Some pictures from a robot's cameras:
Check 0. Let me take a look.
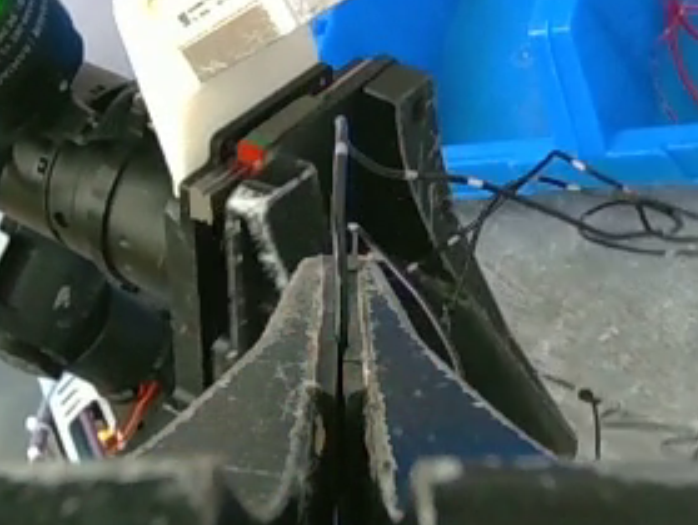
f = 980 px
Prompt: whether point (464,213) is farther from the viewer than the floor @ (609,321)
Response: Yes

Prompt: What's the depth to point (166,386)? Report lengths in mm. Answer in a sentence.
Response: Point (166,386) sits about 646 mm away.

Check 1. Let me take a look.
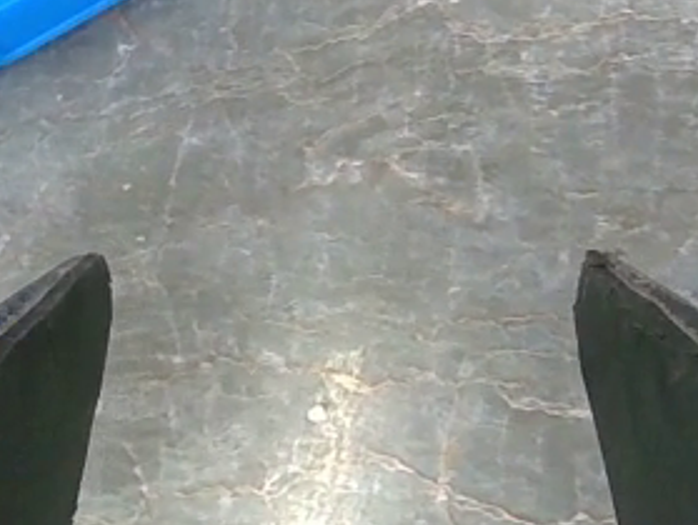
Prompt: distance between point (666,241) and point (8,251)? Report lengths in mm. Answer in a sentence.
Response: The distance is about 287 mm.

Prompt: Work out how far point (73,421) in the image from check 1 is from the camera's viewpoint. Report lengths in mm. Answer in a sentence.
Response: It's 135 mm away.

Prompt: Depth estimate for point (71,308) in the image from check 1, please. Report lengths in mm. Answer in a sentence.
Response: It's about 132 mm away.

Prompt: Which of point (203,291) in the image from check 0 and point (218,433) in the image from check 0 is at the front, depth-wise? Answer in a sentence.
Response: That would be point (218,433) in the image from check 0.

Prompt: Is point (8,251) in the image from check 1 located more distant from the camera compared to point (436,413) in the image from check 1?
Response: Yes

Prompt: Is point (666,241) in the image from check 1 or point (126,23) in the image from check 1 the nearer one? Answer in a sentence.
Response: Point (666,241) in the image from check 1 is nearer the lens.

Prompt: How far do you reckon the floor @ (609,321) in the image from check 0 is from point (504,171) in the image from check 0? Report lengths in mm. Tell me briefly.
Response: Looks like 93 mm.

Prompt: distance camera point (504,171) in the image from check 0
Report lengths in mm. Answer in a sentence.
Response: Its depth is about 514 mm.

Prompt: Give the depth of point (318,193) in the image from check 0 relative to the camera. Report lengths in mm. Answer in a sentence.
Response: Its depth is about 237 mm.

